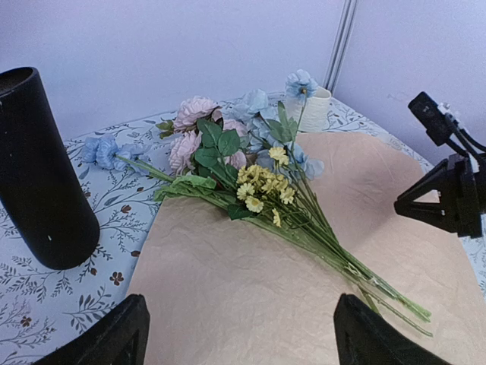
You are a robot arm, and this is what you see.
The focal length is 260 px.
- Scanning the photo from top to bottom, do you reach the black vase before the pale blue bloom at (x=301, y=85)?
= no
- If the gripper drifted off the black vase and ended up over the green leaf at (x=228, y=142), which way did it drift, left or right?
= right
- Which side of the image centre has room free of the black vase, right or left?
= right
- Which direction, left or right, do you sweep the pale blue bloom to get it farther from the gripper, as the camera sees it?
= right
- Looking through the camera, which side of the green leaf does the pale blue bloom not sit on, left or right?
= left
